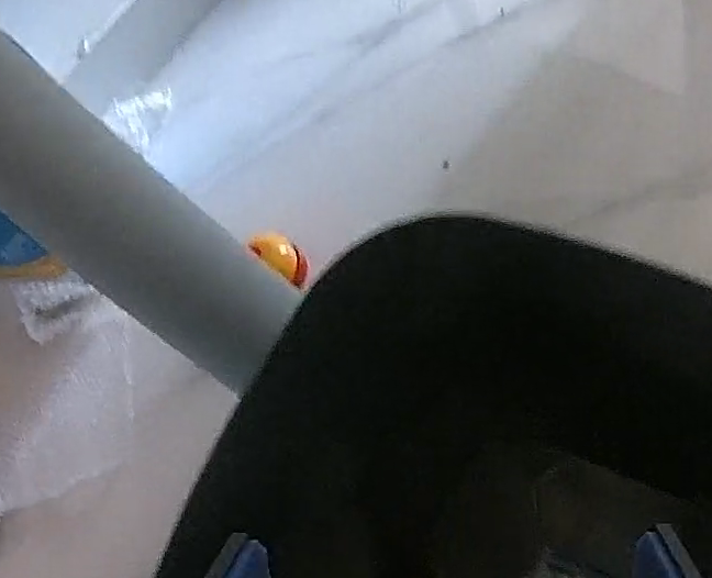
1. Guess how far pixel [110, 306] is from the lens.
roughly 64.6 cm
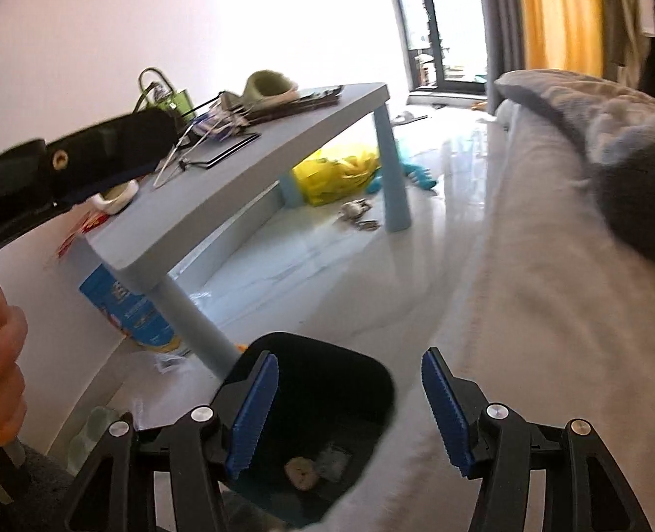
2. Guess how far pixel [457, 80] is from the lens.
roughly 174.4 cm
